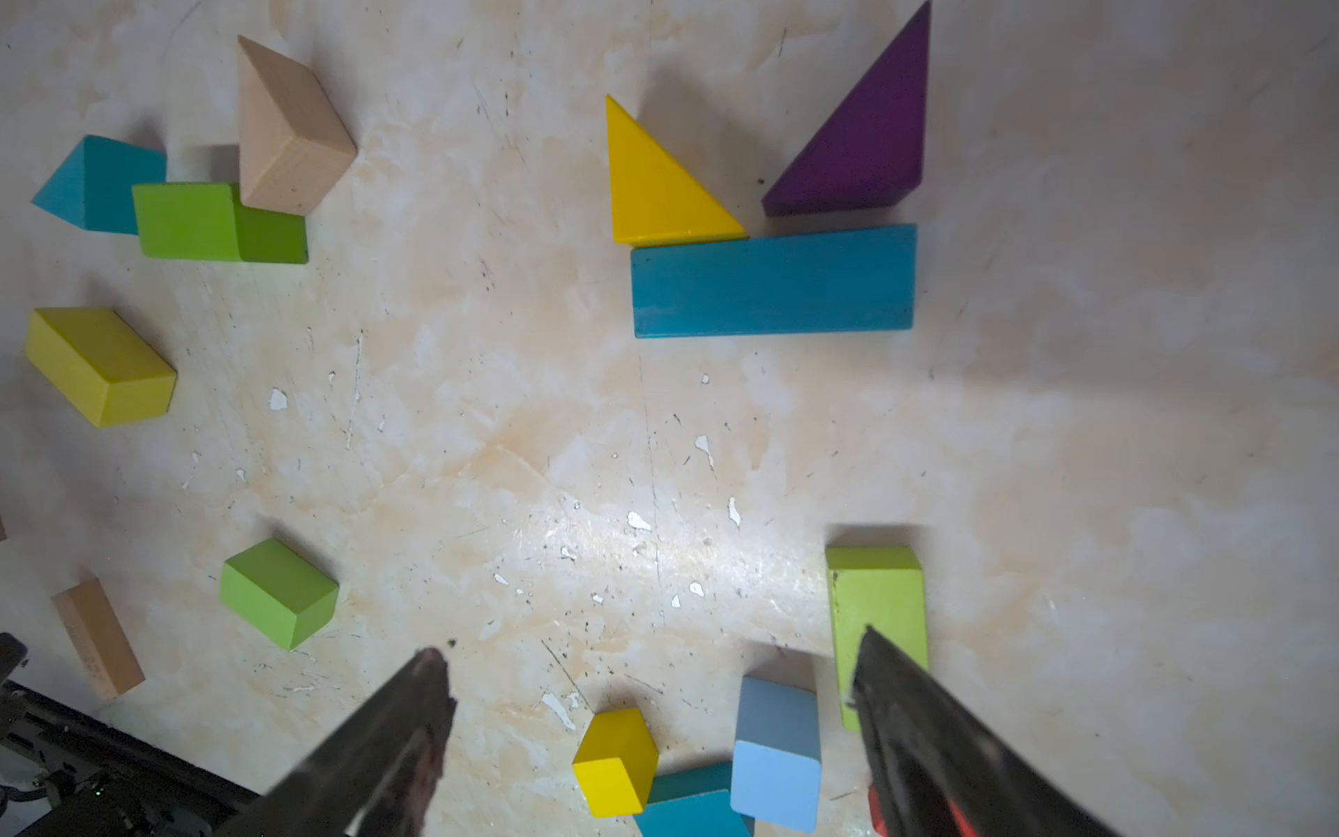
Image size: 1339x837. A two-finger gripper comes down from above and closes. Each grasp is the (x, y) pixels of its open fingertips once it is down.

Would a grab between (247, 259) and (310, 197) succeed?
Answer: No

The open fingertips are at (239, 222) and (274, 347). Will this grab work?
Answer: No

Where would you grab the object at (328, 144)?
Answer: [[236, 158], [293, 296]]

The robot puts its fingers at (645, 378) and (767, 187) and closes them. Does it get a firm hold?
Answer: No

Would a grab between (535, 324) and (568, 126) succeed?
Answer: No

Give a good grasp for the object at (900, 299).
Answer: [[703, 102], [713, 388]]

